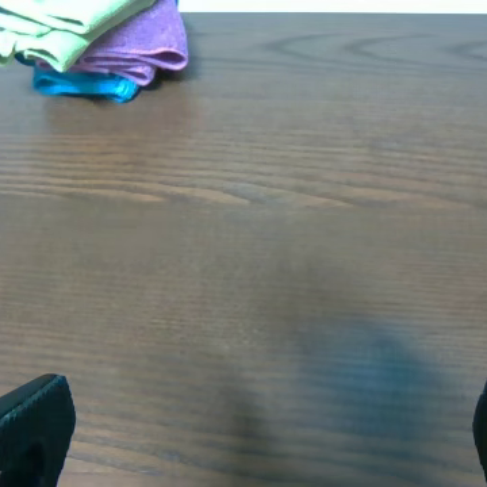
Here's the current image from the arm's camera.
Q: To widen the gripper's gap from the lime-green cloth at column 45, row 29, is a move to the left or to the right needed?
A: Right
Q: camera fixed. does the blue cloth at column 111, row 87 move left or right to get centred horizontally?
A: Right
